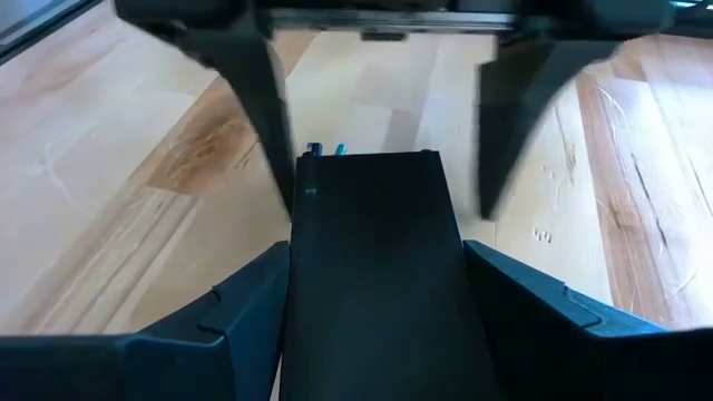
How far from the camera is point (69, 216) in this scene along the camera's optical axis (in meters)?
0.17

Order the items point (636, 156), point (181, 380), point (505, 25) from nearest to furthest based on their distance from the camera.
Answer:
point (181, 380) < point (505, 25) < point (636, 156)

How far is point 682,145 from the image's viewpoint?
0.19 meters

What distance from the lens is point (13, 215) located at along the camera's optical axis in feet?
0.55

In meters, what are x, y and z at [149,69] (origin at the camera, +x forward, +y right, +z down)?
(0.238, -0.137, -0.087)

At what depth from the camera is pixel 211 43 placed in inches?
4.44

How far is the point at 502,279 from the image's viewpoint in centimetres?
8.0

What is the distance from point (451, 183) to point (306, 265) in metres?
0.10

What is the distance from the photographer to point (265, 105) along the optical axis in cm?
12.6

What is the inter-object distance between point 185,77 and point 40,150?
9.0 centimetres

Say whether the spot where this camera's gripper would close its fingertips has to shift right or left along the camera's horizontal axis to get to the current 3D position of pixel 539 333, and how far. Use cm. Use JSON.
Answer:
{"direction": "right", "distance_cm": 2.5}

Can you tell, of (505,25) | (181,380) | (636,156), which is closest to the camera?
(181,380)

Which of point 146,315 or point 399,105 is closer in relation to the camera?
point 146,315

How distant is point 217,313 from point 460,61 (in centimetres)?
23.0

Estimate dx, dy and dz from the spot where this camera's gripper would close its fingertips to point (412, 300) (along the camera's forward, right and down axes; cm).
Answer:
(-1.9, 0.4, 0.7)

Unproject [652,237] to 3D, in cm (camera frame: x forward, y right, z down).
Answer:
(15.5, 13.0, 1.7)

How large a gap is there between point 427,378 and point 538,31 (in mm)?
113

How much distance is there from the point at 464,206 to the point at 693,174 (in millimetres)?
118

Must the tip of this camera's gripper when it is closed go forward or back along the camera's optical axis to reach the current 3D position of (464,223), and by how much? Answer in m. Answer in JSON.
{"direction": "forward", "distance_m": 0.053}

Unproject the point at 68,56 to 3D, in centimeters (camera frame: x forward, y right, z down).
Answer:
(24.9, -20.1, -10.1)

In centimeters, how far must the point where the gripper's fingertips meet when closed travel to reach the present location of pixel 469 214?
7.1

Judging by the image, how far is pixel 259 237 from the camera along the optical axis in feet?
0.52

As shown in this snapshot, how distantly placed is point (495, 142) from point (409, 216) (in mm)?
58

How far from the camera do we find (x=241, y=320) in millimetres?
62

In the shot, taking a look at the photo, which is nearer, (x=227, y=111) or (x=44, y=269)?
(x=44, y=269)

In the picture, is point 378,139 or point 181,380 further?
point 378,139

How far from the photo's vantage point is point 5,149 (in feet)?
0.64
